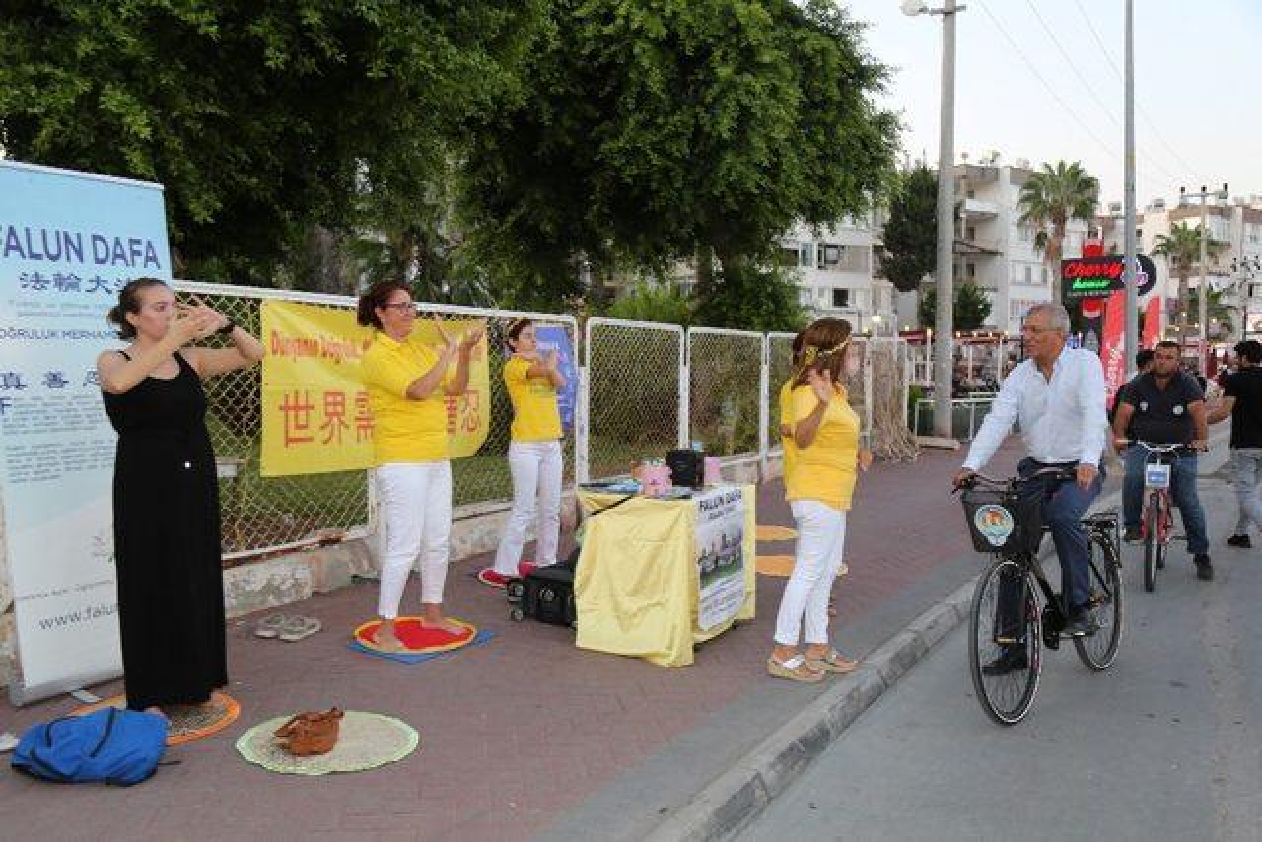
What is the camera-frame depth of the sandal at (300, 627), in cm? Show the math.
Edge pixels: (277, 635), (322, 623)
Physical size parallel to the image plane ≈ 25.7 cm
Size in the image = √((322 - 277)² + (635 - 623)²) = 47 px
Focal length ≈ 1030 px
Depth = focal length · physical size / size in the image = 1030 · 25.7 / 47 = 563.2 cm
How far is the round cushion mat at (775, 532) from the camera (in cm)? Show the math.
Edge pixels: (756, 532), (795, 534)
Physical size parallel to the image plane ≈ 35.8 cm
Size in the image = √((795 - 756)² + (534 - 532)²) = 39 px
Depth = focal length · physical size / size in the image = 1030 · 35.8 / 39 = 945.5 cm
